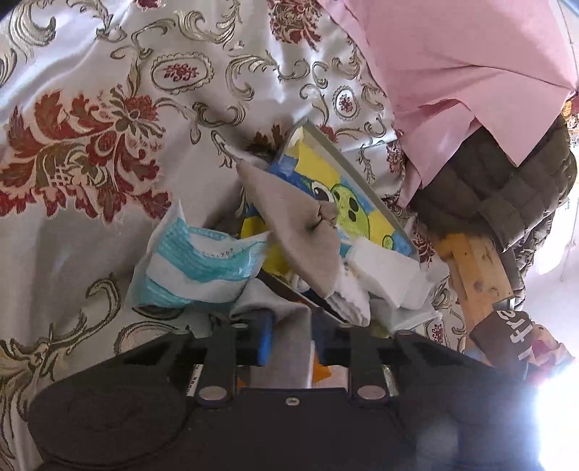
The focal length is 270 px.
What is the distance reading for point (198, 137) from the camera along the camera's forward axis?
254mm

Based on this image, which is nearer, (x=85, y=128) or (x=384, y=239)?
(x=85, y=128)

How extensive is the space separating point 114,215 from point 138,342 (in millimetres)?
73

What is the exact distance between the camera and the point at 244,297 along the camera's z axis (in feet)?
0.485

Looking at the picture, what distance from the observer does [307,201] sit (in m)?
0.242

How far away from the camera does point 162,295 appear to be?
0.143m

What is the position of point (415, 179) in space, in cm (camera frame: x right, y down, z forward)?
(30.5, -17.6, 61.1)

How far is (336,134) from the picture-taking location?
0.409 m

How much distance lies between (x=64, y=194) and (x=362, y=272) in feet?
0.882

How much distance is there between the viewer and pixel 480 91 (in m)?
0.518

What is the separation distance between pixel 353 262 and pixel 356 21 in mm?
551

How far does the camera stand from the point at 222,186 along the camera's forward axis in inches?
9.32

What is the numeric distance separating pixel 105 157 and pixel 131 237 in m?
0.073

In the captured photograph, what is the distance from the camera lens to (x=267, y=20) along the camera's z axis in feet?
0.985

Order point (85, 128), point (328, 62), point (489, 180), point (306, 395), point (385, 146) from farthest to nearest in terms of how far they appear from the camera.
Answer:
1. point (489, 180)
2. point (385, 146)
3. point (328, 62)
4. point (85, 128)
5. point (306, 395)

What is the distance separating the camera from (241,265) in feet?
0.537

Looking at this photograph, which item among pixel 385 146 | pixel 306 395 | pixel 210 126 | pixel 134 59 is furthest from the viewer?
pixel 385 146

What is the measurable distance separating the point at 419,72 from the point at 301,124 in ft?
2.108

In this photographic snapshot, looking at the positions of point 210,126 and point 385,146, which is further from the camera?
point 385,146

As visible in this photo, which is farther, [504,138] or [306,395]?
[504,138]

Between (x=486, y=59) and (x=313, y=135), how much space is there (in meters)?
0.832

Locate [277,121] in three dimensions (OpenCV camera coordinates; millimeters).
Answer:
(-21, -172, 333)

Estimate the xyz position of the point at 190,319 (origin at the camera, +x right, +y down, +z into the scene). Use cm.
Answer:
(-6.6, 4.5, 16.2)
